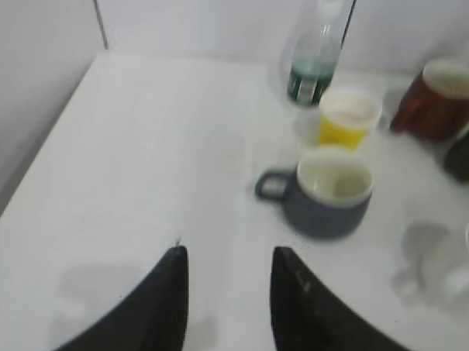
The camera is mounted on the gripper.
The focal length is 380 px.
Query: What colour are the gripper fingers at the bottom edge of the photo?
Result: Black
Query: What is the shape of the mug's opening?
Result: The mug's opening is round.
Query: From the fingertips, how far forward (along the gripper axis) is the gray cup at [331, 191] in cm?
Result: 30.5
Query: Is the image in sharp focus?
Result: No, the image is blurry throughout.
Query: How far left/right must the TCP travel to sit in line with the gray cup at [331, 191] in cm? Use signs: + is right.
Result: +12.3
